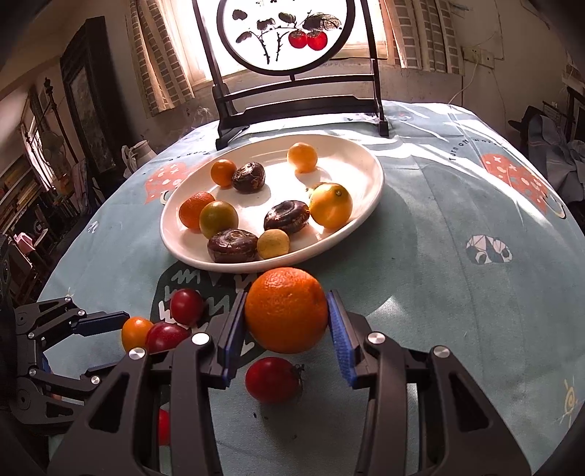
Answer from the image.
Prompt: Which fits the blank to make this false, closer to or farther from: 'the small orange fruit at [285, 308] is ___ the camera than the dark wrinkled fruit at [232, 245]'?
(a) farther from
(b) closer to
Response: a

Prompt: If a second camera were placed far out along the first camera's view direction, facing back at it, which object would it see as more distant, the yellow-green fruit at [273, 242] or the small orange fruit at [285, 308]?
(a) the small orange fruit
(b) the yellow-green fruit
Response: a

